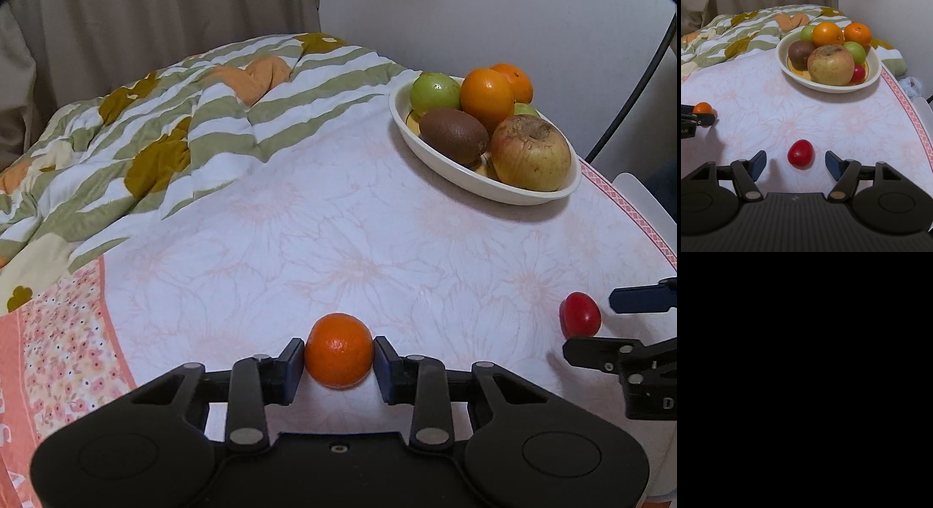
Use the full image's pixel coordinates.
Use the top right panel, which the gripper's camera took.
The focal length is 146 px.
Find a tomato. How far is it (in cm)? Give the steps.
Pixel: (800, 153)
Opposite edges: (798, 168), (804, 139)
Span in pixels = sqrt((804 - 798)^2 + (168 - 139)^2) = 30 px
Physical span ≈ 3.6 cm
Distance from the camera = focal length * physical span / span in pixels = 146 * 3.6 / 30 = 17.5 cm
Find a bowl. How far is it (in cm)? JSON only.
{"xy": [824, 87], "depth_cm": 19.5}
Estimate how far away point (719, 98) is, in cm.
24.2
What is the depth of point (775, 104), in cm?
22.7
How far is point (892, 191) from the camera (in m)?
0.051
